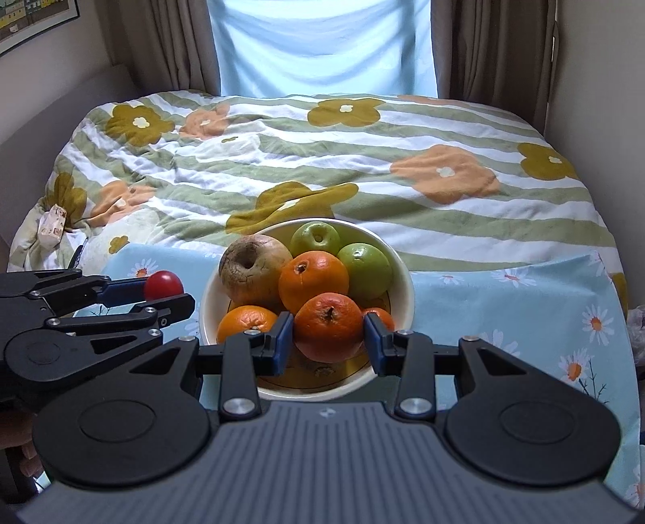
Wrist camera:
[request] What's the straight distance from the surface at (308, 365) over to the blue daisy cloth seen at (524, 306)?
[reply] About 0.229 m.
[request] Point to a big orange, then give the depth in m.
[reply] (313, 278), 0.223 m
